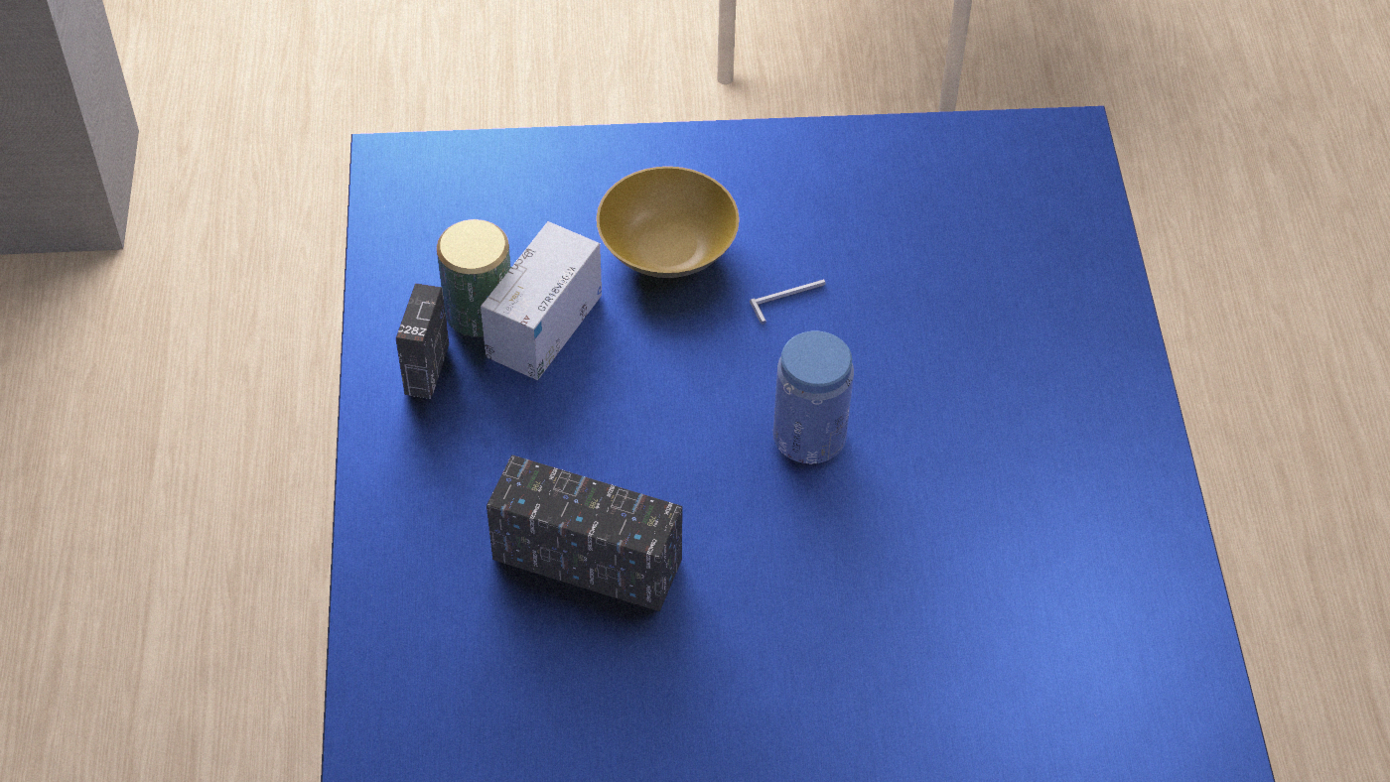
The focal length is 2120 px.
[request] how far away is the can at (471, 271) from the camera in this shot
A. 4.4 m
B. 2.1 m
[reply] B. 2.1 m
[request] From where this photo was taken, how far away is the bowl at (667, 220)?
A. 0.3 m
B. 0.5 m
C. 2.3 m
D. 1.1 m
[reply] C. 2.3 m
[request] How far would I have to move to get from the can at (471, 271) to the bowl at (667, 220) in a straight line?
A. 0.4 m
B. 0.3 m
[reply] B. 0.3 m
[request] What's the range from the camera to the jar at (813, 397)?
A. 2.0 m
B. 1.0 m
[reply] A. 2.0 m
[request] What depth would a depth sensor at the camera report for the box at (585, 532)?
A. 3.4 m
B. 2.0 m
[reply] B. 2.0 m
